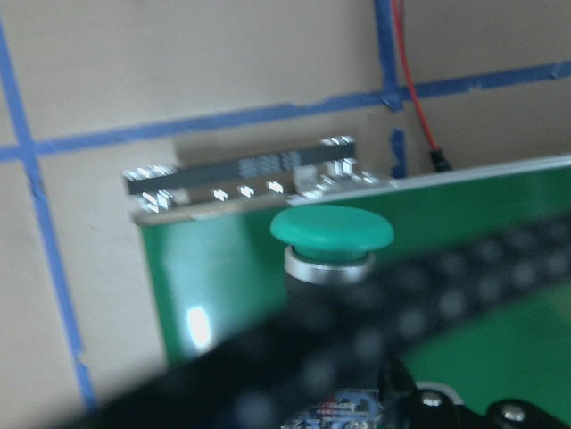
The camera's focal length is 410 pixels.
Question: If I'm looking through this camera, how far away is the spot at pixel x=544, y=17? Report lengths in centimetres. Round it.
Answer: 26 cm

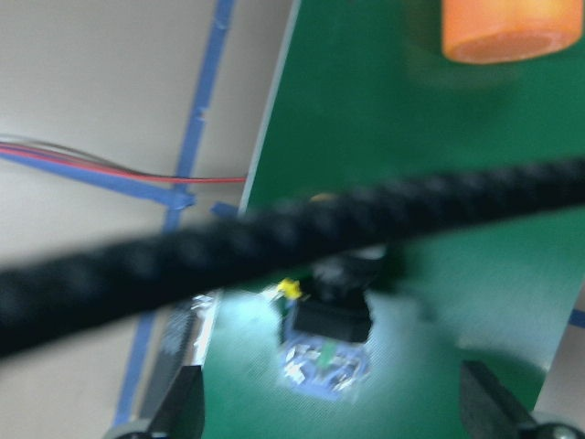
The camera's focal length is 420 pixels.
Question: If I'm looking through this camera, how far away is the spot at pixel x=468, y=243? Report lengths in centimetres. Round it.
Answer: 23 cm

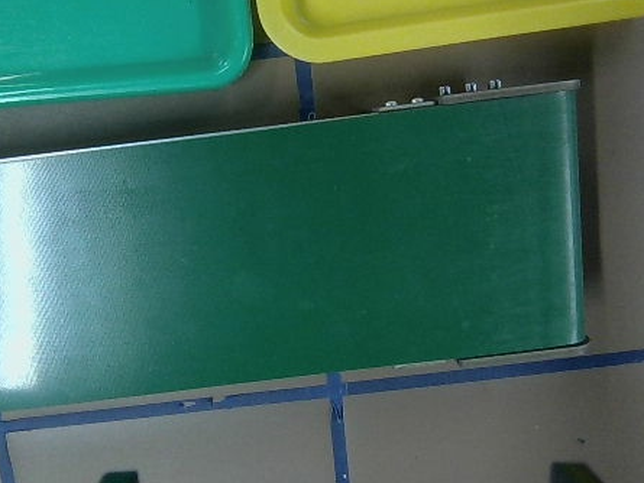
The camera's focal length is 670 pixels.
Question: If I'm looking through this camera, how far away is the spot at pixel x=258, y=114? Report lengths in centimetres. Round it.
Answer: 44 cm

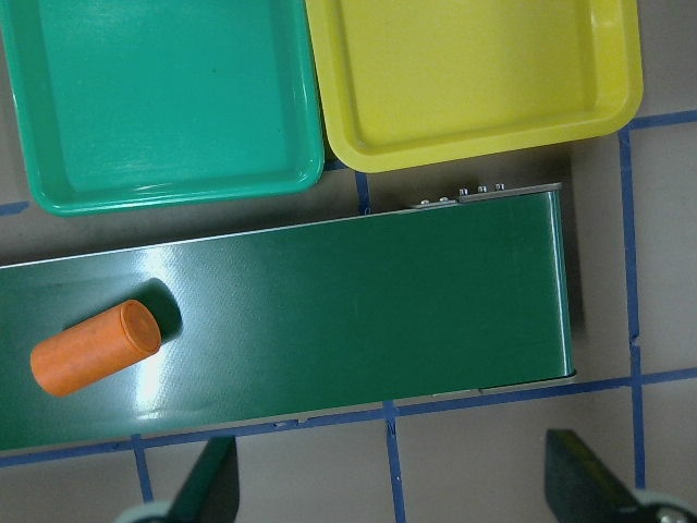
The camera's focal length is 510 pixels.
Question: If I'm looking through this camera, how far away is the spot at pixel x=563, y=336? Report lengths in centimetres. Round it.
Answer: 40 cm

